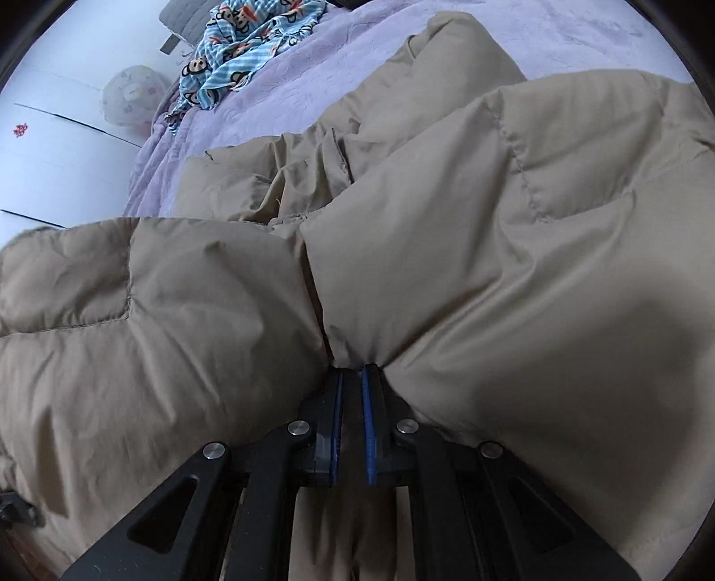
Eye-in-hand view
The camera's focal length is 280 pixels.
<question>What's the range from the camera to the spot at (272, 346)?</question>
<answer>~11.0cm.</answer>
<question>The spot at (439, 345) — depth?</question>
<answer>~10.5cm.</answer>
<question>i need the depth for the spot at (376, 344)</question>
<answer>~12.1cm.</answer>
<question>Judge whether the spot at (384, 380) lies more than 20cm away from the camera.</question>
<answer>No.</answer>
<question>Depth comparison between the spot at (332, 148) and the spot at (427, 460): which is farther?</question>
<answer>The spot at (332, 148).</answer>
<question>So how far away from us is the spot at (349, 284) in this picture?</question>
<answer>~12.0cm.</answer>
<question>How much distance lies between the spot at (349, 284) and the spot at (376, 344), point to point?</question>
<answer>~2.9cm.</answer>
